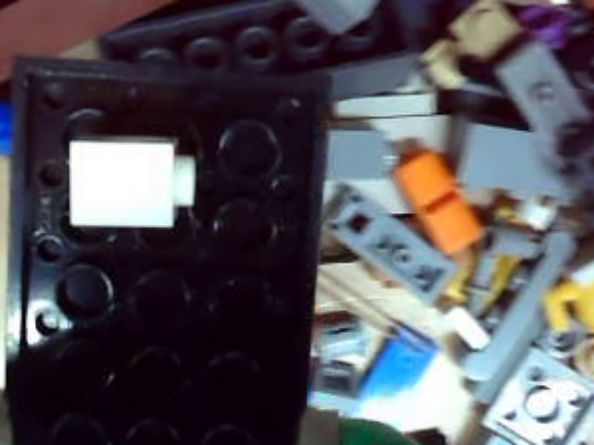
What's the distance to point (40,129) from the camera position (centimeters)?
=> 11.4cm
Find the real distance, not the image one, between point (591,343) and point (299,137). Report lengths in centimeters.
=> 10.1cm
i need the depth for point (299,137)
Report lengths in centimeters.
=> 11.8cm
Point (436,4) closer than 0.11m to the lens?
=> Nope
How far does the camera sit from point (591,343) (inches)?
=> 7.0in
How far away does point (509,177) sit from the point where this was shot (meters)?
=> 0.168m
